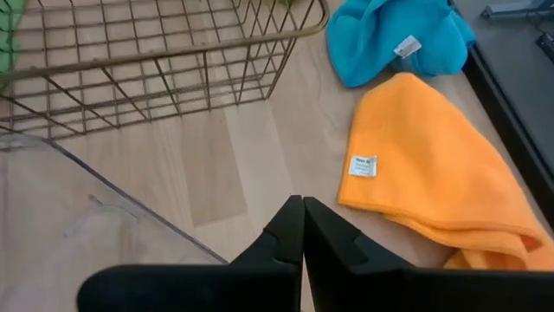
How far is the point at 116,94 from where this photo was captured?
0.269 m

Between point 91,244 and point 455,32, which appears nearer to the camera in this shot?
point 91,244

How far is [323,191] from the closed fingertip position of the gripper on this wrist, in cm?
15.5

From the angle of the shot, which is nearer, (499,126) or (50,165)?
(50,165)

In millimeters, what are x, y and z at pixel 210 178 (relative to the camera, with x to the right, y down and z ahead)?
(-61, 19, 252)

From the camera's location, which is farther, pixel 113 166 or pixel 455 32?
pixel 455 32

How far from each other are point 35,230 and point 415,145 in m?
0.326

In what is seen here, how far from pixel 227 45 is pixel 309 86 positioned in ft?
0.500

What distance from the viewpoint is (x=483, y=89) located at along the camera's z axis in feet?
1.055

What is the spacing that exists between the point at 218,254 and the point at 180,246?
0.031 meters

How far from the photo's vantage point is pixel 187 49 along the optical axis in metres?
0.156

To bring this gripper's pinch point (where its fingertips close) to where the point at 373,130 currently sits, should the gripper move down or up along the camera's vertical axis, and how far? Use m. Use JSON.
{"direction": "up", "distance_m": 0.045}

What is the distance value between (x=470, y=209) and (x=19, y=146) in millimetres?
386

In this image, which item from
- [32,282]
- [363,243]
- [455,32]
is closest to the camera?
[363,243]

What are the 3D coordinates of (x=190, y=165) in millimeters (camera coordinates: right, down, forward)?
(-79, 7, 254)

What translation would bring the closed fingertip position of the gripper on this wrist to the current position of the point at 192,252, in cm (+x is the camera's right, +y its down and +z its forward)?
(-8.1, 5.9, 11.8)

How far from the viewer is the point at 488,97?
0.318 meters

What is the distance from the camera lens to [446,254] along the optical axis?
9.98 inches

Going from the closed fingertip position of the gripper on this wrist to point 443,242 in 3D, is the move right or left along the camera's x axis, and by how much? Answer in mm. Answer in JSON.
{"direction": "right", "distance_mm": 127}

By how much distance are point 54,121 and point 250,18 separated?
0.223 metres

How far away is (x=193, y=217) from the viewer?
9.36 inches

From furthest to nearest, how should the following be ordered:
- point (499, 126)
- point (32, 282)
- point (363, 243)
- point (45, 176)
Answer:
point (499, 126) > point (45, 176) > point (32, 282) > point (363, 243)

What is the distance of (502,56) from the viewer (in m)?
1.557

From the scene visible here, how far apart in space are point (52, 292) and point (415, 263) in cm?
29.0

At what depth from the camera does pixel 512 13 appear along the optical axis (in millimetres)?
1670

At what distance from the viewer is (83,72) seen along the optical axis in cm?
27.1

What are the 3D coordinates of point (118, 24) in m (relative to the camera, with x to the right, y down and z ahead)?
(-0.171, -0.141, 0.296)
